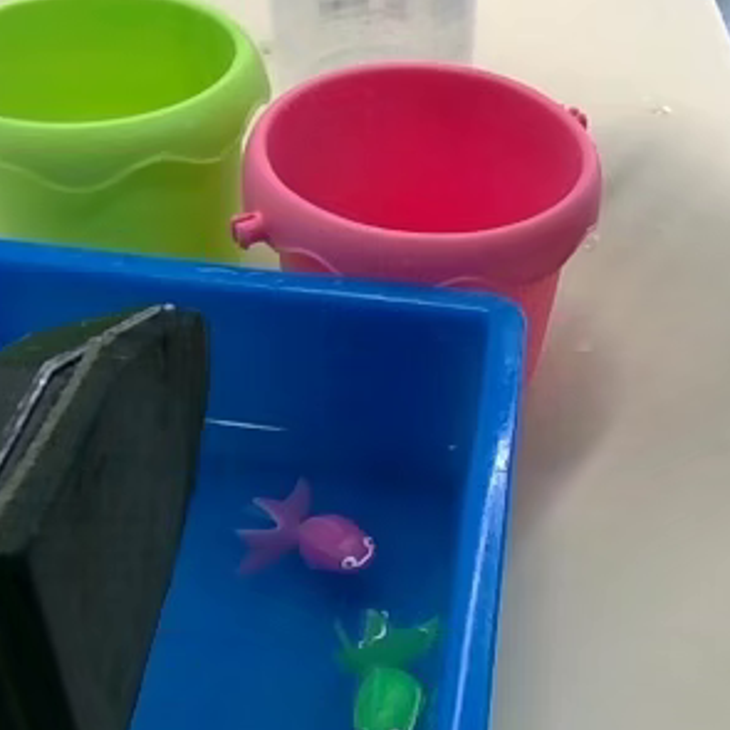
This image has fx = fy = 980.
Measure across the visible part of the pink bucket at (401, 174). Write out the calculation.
Physical span: about 10.8 cm
Endpoints: (261, 116), (574, 247)
Apparent span = sqrt((574 - 261)^2 + (247 - 116)^2) = 339 px
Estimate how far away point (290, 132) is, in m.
0.318
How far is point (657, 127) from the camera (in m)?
0.513
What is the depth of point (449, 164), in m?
0.352
